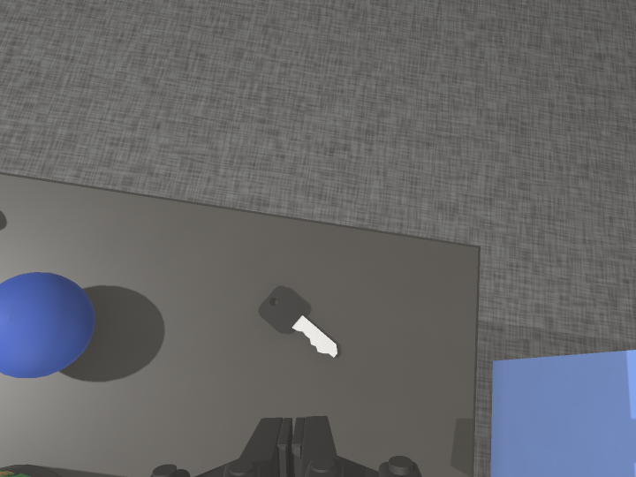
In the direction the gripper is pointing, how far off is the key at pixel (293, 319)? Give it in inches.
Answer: around 3.6 in
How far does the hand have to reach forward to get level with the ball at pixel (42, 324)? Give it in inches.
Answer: around 1.9 in
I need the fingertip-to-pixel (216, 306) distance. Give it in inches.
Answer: around 4.2 in
